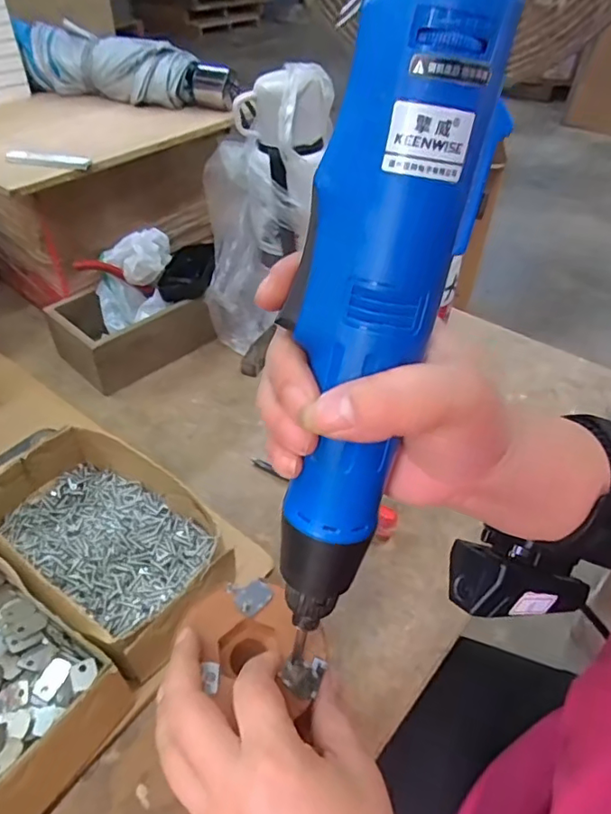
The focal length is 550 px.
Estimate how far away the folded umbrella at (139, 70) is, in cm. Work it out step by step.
Endpoints: (19, 52), (237, 82)
Physical size: about 24.8 cm
Size in the image = sqrt((237 - 19)^2 + (82 - 52)^2) = 220 px
Distance = focal length * physical size / size in the image = 550 * 24.8 / 220 = 62.0 cm
